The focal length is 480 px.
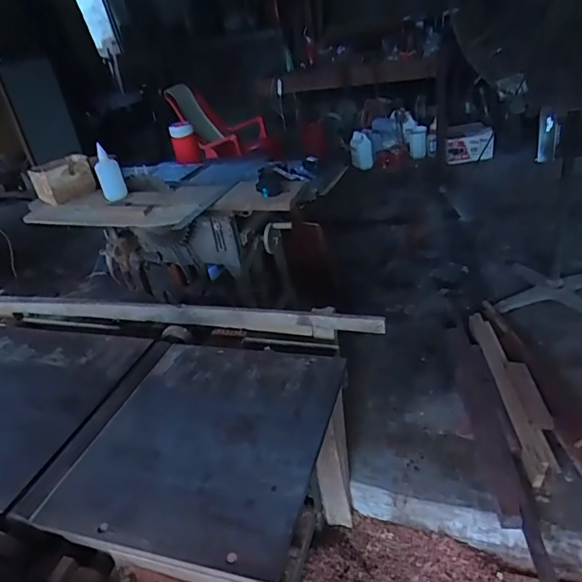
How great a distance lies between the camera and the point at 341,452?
1420 mm

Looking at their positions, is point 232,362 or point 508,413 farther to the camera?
point 508,413

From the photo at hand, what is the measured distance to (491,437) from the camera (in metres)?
1.481

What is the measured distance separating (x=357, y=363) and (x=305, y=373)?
85.1 cm

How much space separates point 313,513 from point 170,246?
1067 millimetres

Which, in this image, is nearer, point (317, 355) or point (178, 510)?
point (178, 510)

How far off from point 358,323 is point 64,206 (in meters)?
1.154

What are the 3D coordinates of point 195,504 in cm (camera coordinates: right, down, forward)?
(-15.8, 35.3, 79.1)

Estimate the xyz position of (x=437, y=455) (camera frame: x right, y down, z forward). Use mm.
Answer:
(461, 519, 1506)

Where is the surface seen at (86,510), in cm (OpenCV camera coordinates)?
(-34.7, 37.3, 80.9)

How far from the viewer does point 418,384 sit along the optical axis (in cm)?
175.6

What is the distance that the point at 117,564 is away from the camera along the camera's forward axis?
2.530 feet

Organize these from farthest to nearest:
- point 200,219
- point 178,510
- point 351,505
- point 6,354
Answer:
point 200,219 → point 351,505 → point 6,354 → point 178,510

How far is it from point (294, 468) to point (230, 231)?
1.066m

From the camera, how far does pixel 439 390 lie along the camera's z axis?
170.4cm

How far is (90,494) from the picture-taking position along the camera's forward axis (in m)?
0.839

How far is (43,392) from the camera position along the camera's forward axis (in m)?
1.112

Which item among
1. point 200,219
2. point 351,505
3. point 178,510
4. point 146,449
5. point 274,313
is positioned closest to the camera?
point 178,510

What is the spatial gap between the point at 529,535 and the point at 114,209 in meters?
1.492

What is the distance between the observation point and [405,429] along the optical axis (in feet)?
5.312

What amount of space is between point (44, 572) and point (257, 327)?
0.666 metres

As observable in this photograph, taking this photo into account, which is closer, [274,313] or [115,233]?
[274,313]

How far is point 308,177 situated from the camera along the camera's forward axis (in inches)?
66.38
